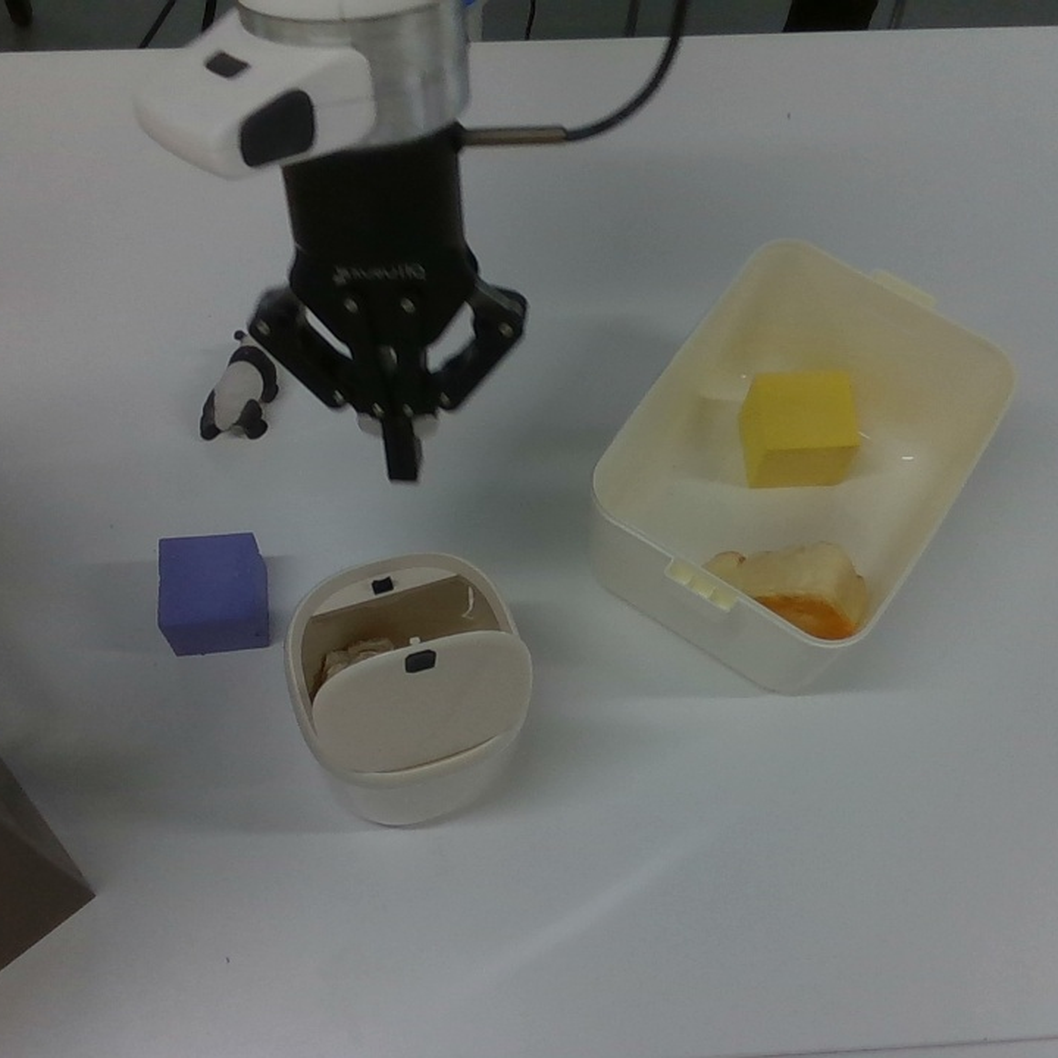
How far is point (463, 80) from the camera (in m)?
0.512
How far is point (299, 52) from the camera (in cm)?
47.3
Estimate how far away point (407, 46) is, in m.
0.480
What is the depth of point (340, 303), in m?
0.568
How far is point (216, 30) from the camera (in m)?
0.504
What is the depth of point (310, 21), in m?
0.470
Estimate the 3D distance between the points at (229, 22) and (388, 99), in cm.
7.2
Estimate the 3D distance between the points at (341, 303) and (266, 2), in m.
0.132
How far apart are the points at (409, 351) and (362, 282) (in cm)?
3.7
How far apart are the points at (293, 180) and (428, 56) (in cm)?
7.9
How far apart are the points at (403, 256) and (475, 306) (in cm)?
5.4
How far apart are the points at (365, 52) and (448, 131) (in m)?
0.071
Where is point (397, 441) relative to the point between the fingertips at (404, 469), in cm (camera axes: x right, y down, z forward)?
-0.3, -1.3, -1.1
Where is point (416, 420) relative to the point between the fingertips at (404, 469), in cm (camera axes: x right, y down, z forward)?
0.7, -2.2, -2.7
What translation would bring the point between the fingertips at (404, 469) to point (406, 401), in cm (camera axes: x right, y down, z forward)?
0.3, -2.9, -4.0
